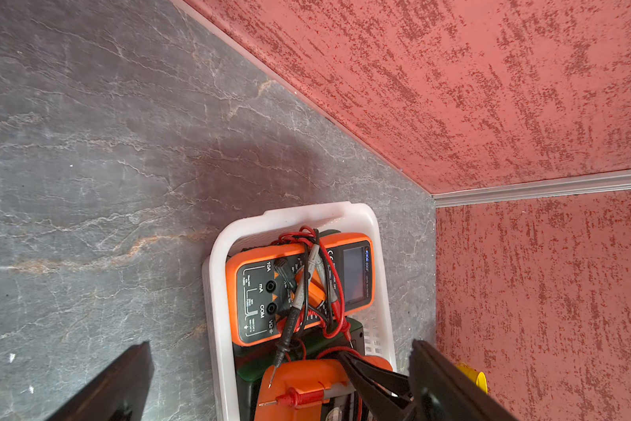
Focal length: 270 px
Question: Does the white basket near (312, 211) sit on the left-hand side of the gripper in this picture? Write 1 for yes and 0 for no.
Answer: 0

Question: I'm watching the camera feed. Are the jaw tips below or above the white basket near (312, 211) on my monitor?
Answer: Below.

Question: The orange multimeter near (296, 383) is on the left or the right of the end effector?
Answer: Right.

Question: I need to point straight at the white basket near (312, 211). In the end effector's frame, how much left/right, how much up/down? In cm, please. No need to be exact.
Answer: Right 4 cm, then down 5 cm.

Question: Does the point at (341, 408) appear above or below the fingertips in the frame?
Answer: Below.

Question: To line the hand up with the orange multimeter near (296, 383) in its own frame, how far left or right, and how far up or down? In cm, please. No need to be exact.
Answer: Right 1 cm, then down 14 cm.

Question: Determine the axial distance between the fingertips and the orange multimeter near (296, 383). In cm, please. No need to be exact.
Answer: 7 cm.

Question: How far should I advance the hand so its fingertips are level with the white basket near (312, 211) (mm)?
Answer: 193 mm.

